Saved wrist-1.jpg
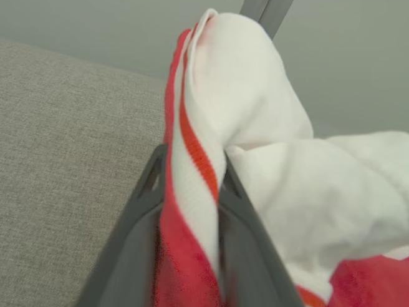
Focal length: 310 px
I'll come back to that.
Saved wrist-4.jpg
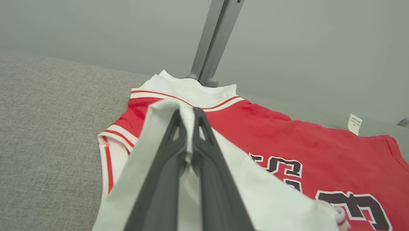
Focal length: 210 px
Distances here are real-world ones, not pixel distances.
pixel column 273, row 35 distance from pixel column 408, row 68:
22.9 inches
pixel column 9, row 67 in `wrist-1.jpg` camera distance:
9.5 inches
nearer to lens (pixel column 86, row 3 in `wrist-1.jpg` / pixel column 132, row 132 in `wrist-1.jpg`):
pixel column 132, row 132 in `wrist-1.jpg`
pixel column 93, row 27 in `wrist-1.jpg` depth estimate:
20.4 inches
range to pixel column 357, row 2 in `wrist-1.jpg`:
20.8 inches
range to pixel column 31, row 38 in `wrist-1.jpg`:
20.5 inches
